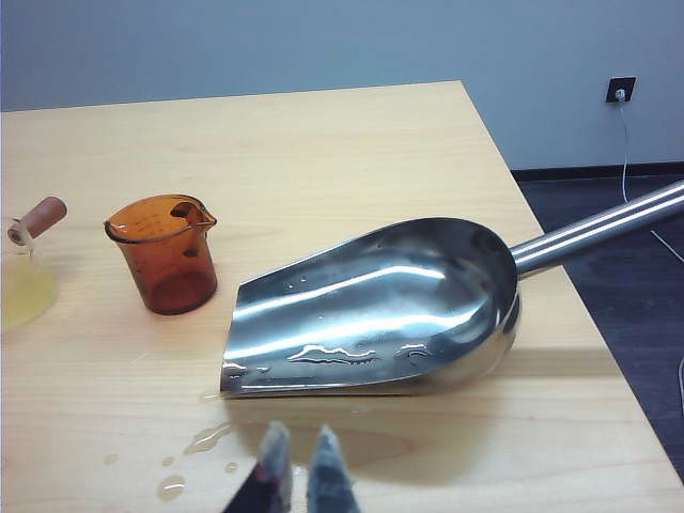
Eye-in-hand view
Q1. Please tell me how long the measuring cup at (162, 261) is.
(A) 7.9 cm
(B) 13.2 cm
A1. A

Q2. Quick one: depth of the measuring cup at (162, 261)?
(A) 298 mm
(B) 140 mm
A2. A

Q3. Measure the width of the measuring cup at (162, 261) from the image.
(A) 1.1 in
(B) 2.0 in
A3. B

